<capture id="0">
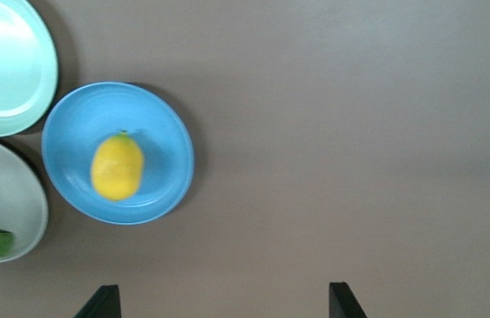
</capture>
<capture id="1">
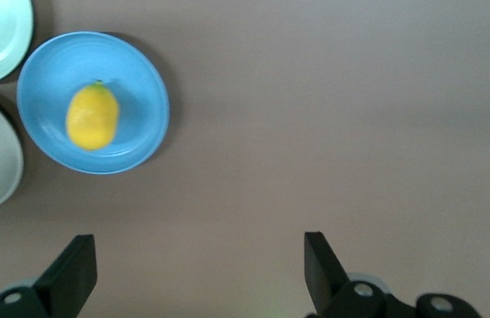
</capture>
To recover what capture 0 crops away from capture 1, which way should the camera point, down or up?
down

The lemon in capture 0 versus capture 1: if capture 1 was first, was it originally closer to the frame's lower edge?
no

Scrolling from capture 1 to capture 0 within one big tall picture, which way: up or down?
up

